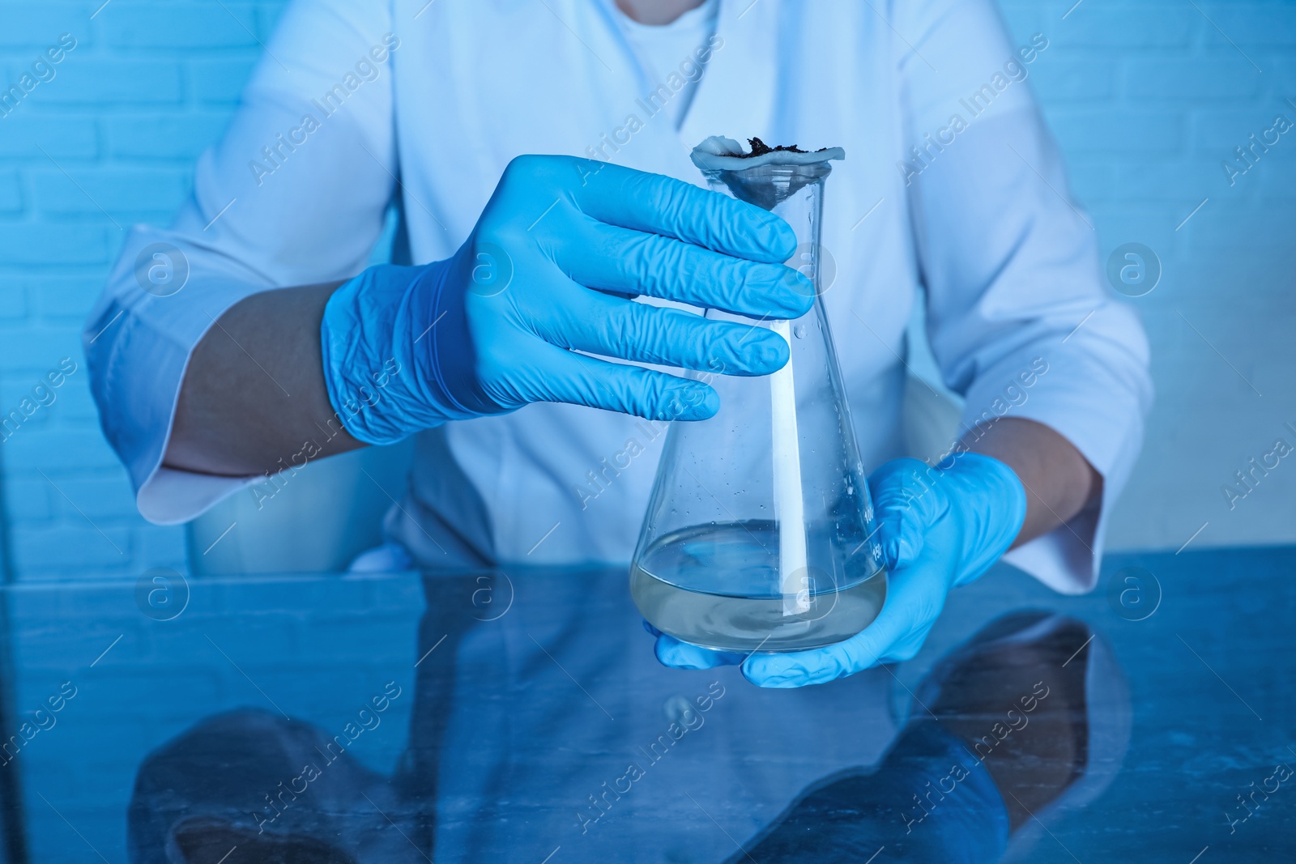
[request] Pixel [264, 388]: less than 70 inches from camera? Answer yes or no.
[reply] yes
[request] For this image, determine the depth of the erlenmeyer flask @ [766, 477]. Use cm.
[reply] 51.9
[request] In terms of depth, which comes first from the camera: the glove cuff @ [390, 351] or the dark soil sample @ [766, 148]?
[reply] dark soil sample
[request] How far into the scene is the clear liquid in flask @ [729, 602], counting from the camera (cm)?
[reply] 50.5
